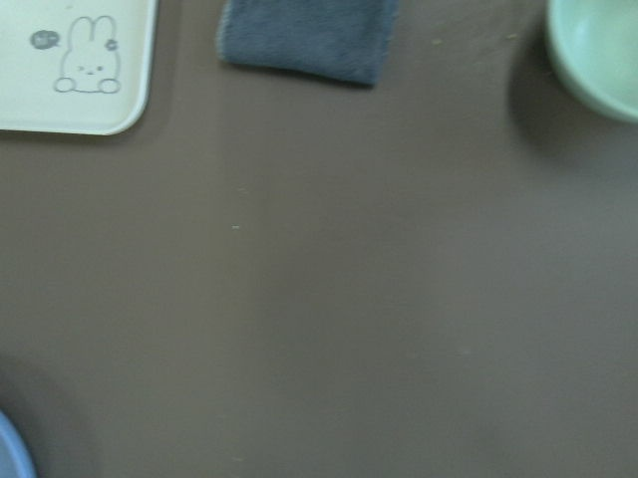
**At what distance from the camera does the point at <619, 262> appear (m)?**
0.299

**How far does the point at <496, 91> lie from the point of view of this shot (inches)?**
12.4

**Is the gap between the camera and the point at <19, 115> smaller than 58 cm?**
yes

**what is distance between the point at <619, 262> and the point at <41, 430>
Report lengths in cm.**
45.3

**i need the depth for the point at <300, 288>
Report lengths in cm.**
33.7

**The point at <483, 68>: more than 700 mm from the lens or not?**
no

